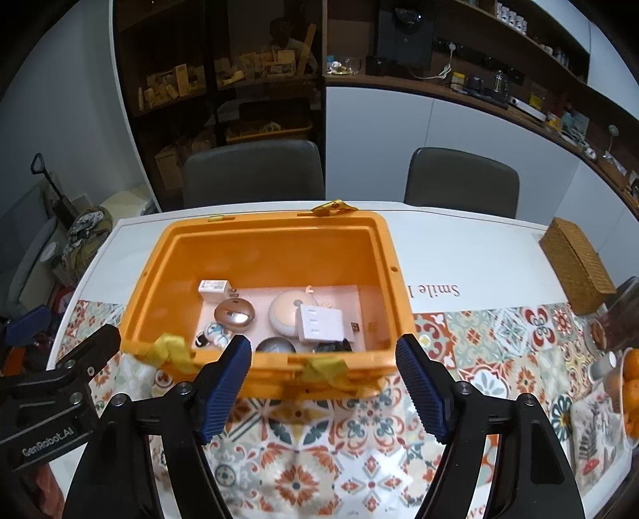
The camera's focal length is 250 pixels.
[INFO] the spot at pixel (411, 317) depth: 8.2 in
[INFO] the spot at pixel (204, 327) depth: 13.7 in
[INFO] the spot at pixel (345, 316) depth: 14.2 in
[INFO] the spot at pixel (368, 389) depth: 11.2 in
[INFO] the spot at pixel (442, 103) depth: 26.4 in
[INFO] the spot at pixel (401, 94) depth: 26.0 in
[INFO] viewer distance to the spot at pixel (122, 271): 17.1 in
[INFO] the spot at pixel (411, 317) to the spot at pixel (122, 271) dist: 23.3 in
